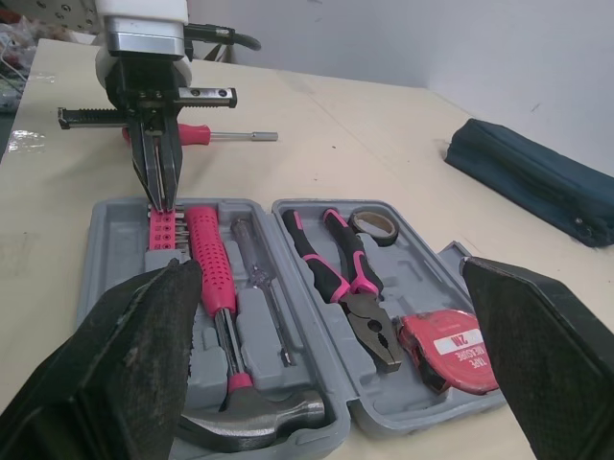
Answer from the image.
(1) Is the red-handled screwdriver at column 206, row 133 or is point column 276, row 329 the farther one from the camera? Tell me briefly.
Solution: The red-handled screwdriver at column 206, row 133 is the more distant one.
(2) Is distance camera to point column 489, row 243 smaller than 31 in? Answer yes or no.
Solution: yes
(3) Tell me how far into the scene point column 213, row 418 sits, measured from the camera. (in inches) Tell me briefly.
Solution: Approximately 6.6 in.
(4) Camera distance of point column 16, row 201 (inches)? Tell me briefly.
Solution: The depth is 10.9 in.
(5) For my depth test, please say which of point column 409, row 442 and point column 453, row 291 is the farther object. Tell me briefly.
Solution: Point column 453, row 291 is the farther one.
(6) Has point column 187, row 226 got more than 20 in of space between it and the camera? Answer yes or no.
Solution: no
